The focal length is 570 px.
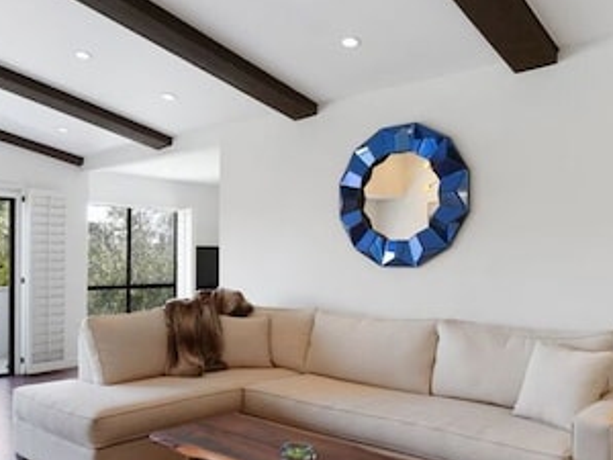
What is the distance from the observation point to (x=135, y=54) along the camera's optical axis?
12.9 ft

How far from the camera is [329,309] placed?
4447mm

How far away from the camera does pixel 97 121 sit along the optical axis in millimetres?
5016

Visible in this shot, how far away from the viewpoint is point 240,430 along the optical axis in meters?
2.64

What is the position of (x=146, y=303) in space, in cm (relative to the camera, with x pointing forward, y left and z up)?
(743, 219, -100)

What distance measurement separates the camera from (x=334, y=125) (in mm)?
4479

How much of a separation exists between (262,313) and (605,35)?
2700 millimetres

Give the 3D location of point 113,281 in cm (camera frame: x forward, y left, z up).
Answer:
(708, 251, -66)

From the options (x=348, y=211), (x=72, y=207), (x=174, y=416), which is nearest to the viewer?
(x=174, y=416)

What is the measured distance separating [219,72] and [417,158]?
1.49 m

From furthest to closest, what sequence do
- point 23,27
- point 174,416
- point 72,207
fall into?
point 72,207
point 23,27
point 174,416

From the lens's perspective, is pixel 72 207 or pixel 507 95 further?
pixel 72 207

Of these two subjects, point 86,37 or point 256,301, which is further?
point 256,301

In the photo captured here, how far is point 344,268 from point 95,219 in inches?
156

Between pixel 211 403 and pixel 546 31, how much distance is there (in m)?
2.75

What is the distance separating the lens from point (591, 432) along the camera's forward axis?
7.82 ft

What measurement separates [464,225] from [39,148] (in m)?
4.65

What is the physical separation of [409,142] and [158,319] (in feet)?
6.77

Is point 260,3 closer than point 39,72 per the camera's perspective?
Yes

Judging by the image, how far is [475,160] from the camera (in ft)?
12.6

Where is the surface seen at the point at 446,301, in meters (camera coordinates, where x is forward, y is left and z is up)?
(3.89, -0.89, -0.48)

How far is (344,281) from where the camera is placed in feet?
14.4

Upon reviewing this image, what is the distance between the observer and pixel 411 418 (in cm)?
289
